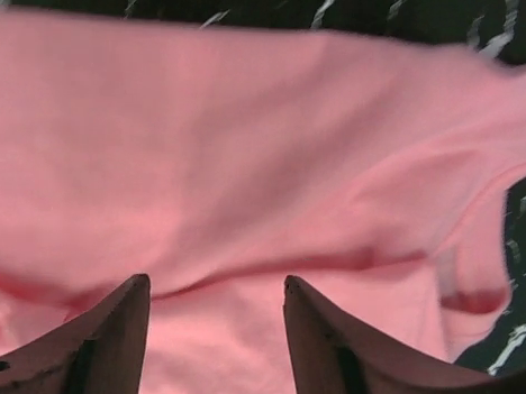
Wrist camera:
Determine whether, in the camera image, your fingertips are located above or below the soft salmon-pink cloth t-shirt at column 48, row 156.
below

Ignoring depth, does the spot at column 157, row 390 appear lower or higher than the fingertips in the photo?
lower

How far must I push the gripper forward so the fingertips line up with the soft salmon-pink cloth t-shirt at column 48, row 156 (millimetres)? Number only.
47

